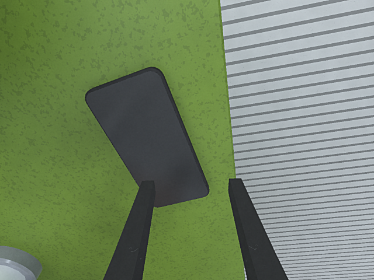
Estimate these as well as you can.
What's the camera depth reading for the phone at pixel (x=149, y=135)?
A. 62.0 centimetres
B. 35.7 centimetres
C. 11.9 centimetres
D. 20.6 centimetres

D. 20.6 centimetres

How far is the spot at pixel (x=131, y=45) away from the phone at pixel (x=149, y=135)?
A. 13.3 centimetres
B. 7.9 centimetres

B. 7.9 centimetres

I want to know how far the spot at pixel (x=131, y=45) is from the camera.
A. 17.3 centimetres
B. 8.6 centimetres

A. 17.3 centimetres

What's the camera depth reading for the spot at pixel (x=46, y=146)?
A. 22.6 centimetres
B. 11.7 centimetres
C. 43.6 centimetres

A. 22.6 centimetres

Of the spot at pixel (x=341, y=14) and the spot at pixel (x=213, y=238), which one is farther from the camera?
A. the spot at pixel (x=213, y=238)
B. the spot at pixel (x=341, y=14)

B. the spot at pixel (x=341, y=14)

